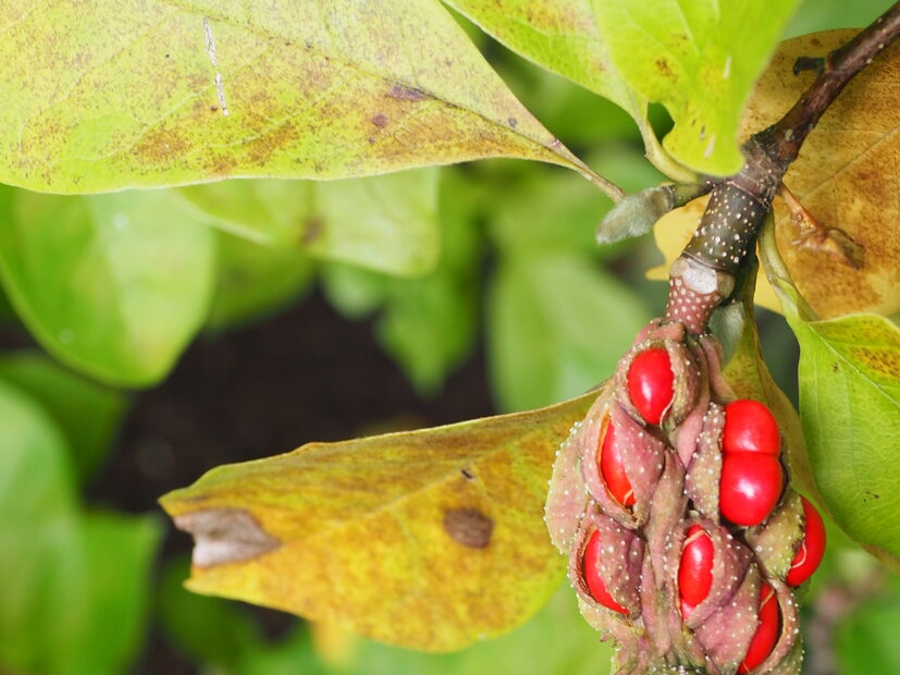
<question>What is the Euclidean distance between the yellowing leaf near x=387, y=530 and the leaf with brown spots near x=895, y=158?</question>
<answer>~2.8 inches</answer>
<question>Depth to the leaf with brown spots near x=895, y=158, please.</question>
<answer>~9.1 inches</answer>
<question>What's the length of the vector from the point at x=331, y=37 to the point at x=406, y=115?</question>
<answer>~0.5 inches</answer>
